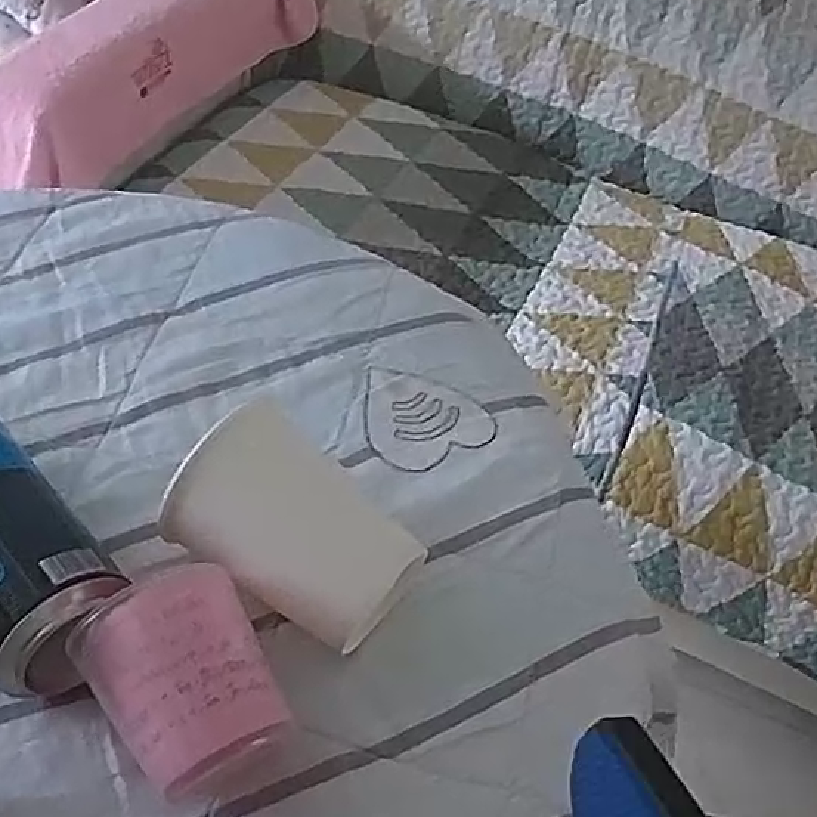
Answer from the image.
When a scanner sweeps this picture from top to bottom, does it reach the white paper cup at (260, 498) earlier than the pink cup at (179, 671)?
Yes.
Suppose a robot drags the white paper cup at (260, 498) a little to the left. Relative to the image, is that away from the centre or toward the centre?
Away from the centre.
